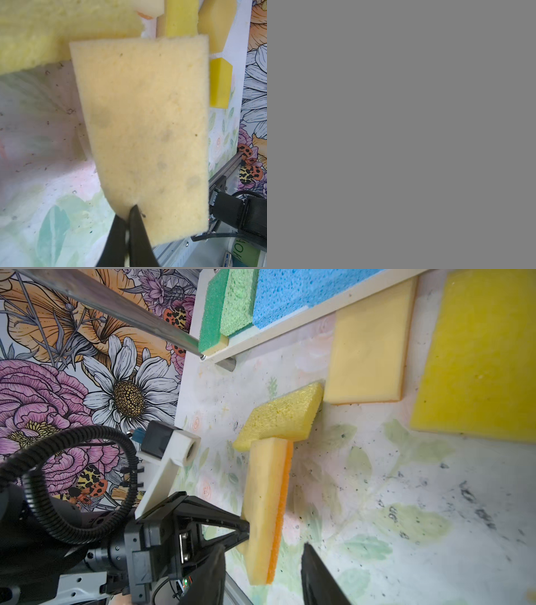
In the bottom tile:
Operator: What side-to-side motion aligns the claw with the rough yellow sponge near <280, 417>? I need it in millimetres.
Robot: Estimate: 26 millimetres to the right.
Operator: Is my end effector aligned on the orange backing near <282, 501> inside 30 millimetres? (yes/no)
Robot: No
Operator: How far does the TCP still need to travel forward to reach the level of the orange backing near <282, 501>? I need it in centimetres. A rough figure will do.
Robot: It's 8 centimetres.
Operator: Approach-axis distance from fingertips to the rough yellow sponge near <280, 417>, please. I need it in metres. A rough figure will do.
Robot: I'd say 0.16 metres.
